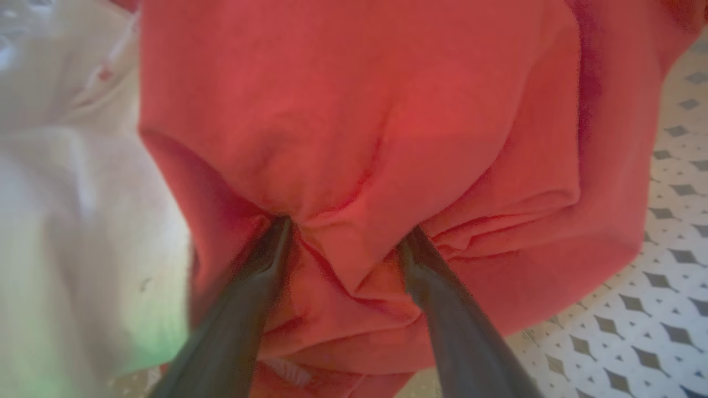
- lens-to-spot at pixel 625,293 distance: 0.20 m.
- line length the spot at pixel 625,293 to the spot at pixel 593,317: 0.03 m.
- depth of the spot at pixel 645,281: 0.20 m.
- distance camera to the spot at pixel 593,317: 0.21 m.
